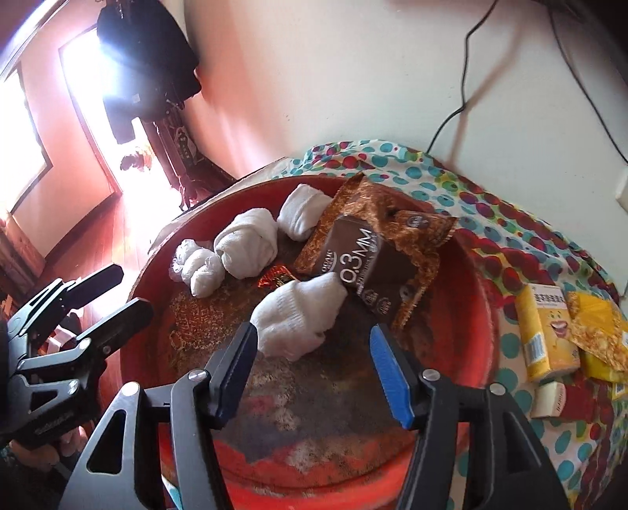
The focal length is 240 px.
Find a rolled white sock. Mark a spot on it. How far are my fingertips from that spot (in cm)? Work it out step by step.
Where the fingertips would meet: pixel (315, 333), depth ≈ 12.9 cm
Rolled white sock: pixel (296, 320), depth ≈ 16.0 cm
Forward = object depth - fingertip depth = 16.0 - 12.9 = 3.1 cm
Right of the fingertips ≈ -1.2 cm
Down from the fingertips ≈ 0.0 cm
Total distance = sqrt(forward^2 + right^2 + down^2) = sqrt(3.1^2 + (-1.2)^2 + 0.0^2) = 3.3 cm
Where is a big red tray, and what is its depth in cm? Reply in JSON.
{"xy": [487, 314], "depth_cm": 14.1}
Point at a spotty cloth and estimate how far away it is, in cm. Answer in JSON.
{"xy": [440, 184], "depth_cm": 30.1}
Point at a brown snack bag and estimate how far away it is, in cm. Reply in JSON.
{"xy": [376, 251], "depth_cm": 17.2}
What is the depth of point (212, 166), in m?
1.681
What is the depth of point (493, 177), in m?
0.267
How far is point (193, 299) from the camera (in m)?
0.226
